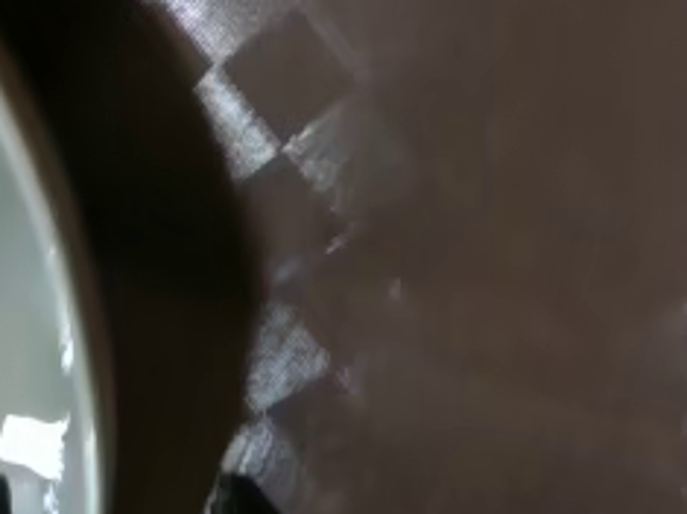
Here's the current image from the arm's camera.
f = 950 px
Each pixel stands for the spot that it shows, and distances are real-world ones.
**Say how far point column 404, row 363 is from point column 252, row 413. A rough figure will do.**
Approx. 2 cm

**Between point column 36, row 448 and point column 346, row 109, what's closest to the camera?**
Point column 346, row 109

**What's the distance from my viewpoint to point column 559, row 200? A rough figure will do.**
Approx. 11 cm

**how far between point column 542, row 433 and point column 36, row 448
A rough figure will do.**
Approx. 7 cm

